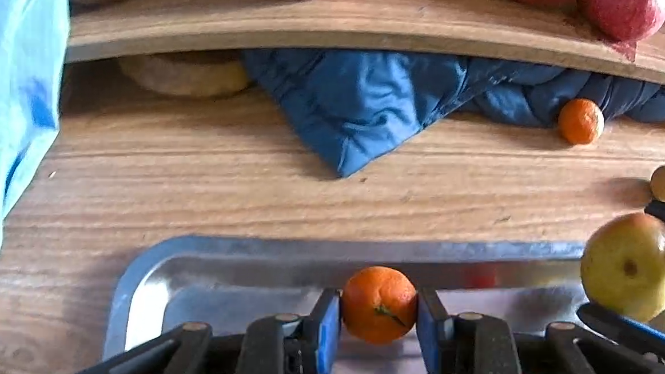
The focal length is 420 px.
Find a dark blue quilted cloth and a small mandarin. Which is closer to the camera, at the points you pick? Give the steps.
Dark blue quilted cloth: pixel (367, 109), depth ≈ 23.3 cm
Small mandarin: pixel (378, 304), depth ≈ 13.4 cm
Comparison: 13.4 < 23.3
Closer: small mandarin
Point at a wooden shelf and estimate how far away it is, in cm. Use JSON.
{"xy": [374, 20], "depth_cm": 21.5}
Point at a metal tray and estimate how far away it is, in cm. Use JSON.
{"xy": [237, 275], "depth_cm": 18.7}
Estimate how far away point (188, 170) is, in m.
0.23
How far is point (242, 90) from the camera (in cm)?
26.3
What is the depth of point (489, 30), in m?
0.23
